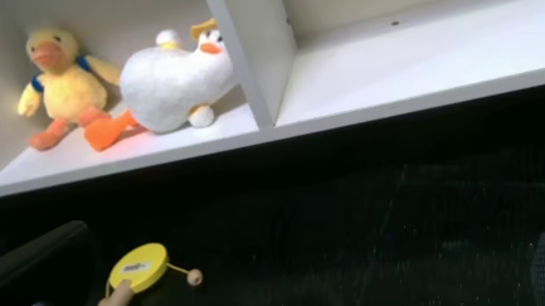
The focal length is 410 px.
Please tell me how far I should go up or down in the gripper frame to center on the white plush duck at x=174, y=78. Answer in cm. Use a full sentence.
In the tool frame, the vertical correction needed to align with the white plush duck at x=174, y=78 is 6.8 centimetres down.
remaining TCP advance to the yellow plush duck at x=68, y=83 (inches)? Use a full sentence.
Projected onto the approach axis, the distance from the fingertips to the yellow plush duck at x=68, y=83 comes to 12.9 inches.
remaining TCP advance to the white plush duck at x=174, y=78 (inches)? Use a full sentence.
Projected onto the approach axis, the distance from the fingertips to the white plush duck at x=174, y=78 comes to 9.3 inches.
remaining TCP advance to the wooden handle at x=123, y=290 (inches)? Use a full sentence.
Projected onto the approach axis, the distance from the fingertips to the wooden handle at x=123, y=290 comes to 5.6 inches.
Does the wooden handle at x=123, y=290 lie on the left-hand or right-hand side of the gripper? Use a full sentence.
The lateral correction needed for the wooden handle at x=123, y=290 is to the left.
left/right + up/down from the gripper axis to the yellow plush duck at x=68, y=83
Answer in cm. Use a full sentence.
To center the yellow plush duck at x=68, y=83 on the tool axis, the gripper moves 24.8 centimetres to the left and 11.5 centimetres down.
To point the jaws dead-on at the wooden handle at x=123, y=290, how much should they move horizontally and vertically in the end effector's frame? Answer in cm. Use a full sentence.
The in-plane displacement from the gripper axis to the wooden handle at x=123, y=290 amounts to 13.7 centimetres to the left and 21.0 centimetres down.
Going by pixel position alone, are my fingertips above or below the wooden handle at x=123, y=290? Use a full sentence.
In the photo, the fingertips are above the wooden handle at x=123, y=290.
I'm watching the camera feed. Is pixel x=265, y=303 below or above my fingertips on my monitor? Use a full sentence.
In the photo, pixel x=265, y=303 is below the fingertips.
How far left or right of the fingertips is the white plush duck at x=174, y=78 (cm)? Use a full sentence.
The side-to-side move that centers the gripper on the white plush duck at x=174, y=78 is 10.2 centimetres to the left.
